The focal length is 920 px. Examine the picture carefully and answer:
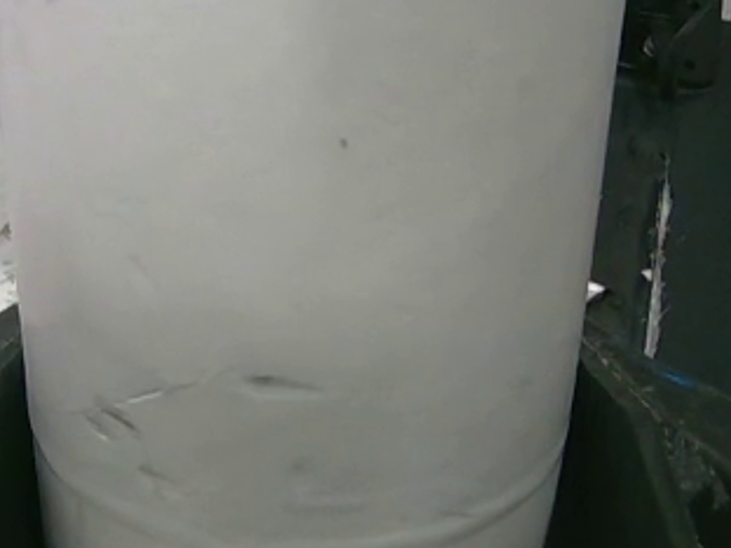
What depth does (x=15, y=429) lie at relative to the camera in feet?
0.358

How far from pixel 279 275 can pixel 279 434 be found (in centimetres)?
1.6

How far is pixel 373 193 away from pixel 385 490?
1.18 inches

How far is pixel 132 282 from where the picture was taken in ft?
0.263

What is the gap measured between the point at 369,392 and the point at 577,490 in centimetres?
4.7

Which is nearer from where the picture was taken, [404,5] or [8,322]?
[404,5]

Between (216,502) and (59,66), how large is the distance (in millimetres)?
42

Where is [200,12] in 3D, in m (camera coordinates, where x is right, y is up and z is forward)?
(-0.013, 0.020, 0.068)

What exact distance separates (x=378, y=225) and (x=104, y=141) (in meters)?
0.024

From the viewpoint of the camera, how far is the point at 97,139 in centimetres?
7.6

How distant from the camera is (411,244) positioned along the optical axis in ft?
0.256

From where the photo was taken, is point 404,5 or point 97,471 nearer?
point 404,5

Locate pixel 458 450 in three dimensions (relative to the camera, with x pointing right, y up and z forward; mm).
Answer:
(9, -17, 90)

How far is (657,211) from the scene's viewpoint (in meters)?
0.463

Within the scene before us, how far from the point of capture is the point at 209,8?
0.222 ft

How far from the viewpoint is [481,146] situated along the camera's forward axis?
77 millimetres

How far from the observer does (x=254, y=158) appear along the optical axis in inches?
2.85

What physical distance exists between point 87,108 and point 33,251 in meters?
0.020

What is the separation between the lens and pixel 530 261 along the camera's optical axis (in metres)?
0.086

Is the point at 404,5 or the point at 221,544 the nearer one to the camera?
the point at 404,5

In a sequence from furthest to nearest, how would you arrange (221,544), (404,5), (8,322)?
(8,322), (221,544), (404,5)

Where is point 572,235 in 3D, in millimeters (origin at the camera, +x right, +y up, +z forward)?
(20, 4, 92)

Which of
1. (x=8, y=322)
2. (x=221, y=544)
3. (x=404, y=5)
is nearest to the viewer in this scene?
(x=404, y=5)
